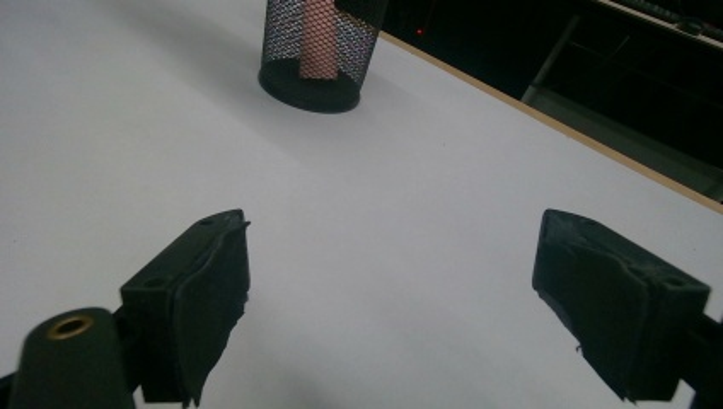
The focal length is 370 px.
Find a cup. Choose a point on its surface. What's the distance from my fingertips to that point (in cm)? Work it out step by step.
Where the fingertips would meet: at (390, 226), depth ≈ 11.2 cm
Cup: at (319, 57), depth ≈ 25.6 cm
Forward = object depth - fingertip depth = 25.6 - 11.2 = 14.4 cm
Right of the fingertips ≈ -3.7 cm
Down from the fingertips ≈ -10.9 cm
Distance = √(forward² + right² + down²) = √(14.4² + (-3.7)² + (-10.9)²) = 18.4 cm
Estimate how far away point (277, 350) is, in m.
0.136
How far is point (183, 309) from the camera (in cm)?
6.2
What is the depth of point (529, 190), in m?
0.277
